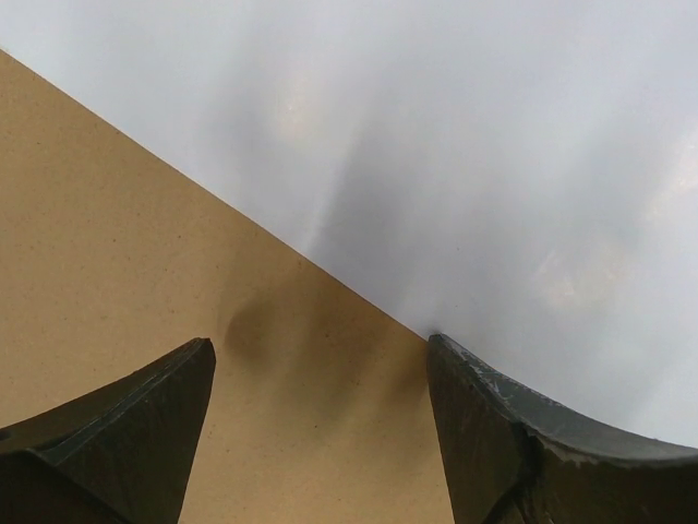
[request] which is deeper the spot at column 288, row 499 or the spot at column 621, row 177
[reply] The spot at column 288, row 499
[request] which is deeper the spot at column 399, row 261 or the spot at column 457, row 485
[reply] The spot at column 399, row 261
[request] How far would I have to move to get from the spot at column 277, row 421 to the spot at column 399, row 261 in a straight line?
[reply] 71 millimetres
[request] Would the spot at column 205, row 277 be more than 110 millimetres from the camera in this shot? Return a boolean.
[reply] True
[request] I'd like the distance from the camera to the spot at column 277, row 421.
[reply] 163 millimetres
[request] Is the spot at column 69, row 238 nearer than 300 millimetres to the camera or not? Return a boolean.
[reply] True
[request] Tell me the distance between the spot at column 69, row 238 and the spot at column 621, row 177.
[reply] 177 millimetres
